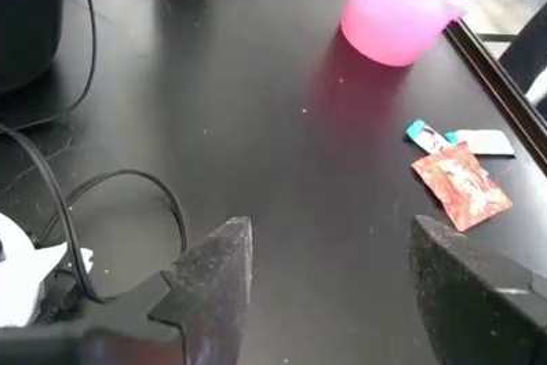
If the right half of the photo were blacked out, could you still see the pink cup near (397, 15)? no
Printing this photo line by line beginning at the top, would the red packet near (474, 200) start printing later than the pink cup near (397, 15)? yes
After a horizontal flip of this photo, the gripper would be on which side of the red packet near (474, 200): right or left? right
